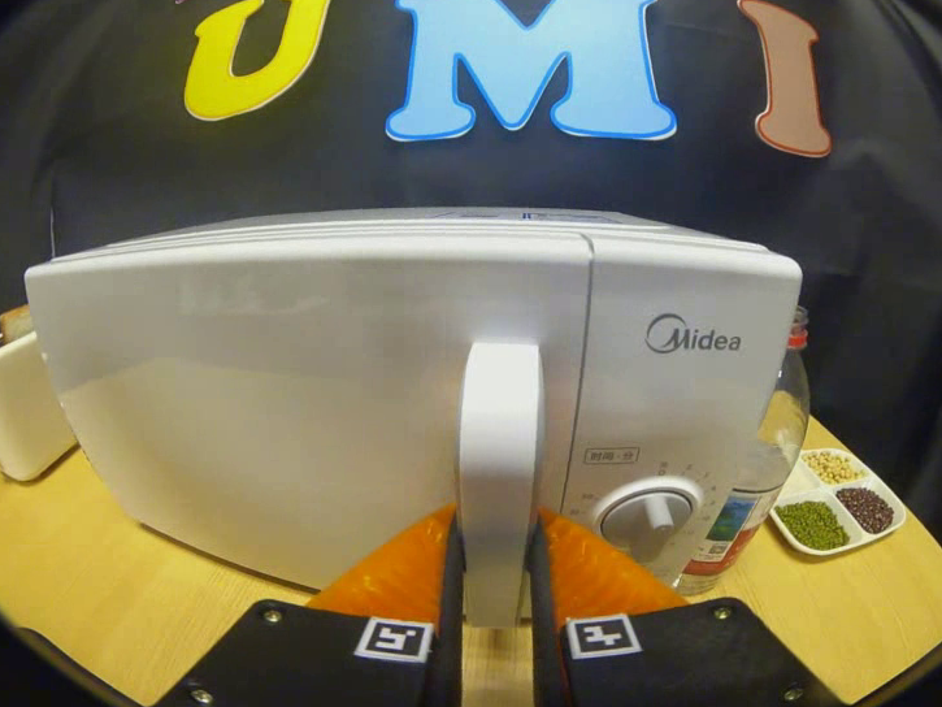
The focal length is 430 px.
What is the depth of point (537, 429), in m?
0.10
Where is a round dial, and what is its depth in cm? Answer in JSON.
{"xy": [651, 514], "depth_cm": 12.8}
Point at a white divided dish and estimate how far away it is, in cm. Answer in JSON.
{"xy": [837, 506], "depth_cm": 24.4}
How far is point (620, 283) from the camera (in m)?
0.10
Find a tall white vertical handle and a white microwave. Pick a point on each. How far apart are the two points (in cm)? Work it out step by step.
Tall white vertical handle: pixel (500, 471), depth ≈ 10.0 cm
White microwave: pixel (280, 406), depth ≈ 12.6 cm
Gap across the image ≈ 7.3 cm
Depth gap = 12.6 − 10.0 = 2.6 cm
Total distance = √(gap across the image² + depth gap²) = √(7.3² + 2.6²) = 7.7 cm
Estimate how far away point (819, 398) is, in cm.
48.5
